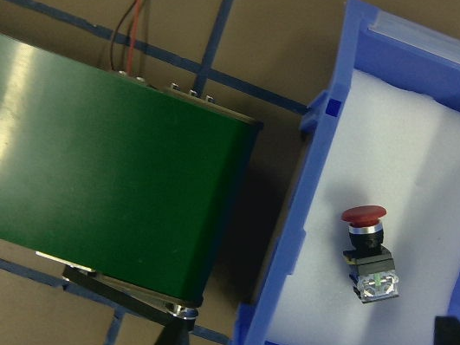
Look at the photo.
Right now, the red button is one hundred eighty-eight millimetres from the gripper tips.
